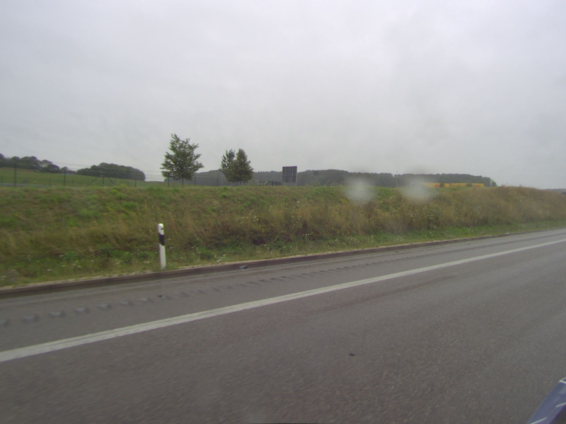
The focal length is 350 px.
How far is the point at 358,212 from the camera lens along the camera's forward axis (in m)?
17.7

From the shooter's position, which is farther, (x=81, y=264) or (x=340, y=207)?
(x=340, y=207)

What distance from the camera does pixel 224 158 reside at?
5107 cm

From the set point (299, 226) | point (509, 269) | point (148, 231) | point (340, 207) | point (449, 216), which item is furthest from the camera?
point (449, 216)

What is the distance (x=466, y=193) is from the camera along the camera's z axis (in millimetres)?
32921

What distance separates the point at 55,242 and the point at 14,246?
2.82 feet

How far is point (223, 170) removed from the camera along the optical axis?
5101 centimetres

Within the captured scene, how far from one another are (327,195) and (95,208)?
12032mm

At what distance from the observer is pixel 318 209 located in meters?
16.7

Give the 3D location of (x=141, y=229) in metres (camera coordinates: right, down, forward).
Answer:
(-4.34, 0.52, 10.84)

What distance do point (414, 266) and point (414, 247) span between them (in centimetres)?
478

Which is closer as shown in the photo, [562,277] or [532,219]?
[562,277]

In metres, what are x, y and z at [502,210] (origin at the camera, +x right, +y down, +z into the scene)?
(20.52, -0.10, 32.55)

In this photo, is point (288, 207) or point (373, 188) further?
point (373, 188)

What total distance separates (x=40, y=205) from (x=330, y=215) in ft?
36.9

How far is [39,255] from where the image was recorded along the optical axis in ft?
29.4

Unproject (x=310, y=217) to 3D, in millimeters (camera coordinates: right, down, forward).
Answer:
(1208, 231, 15222)

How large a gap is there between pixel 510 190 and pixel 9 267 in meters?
48.9

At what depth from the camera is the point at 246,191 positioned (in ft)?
53.4

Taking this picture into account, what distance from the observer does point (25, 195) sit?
34.7 feet

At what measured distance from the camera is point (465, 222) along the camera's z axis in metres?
24.8

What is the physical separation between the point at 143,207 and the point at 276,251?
4810 mm

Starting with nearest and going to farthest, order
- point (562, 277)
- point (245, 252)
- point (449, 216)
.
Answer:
point (562, 277)
point (245, 252)
point (449, 216)
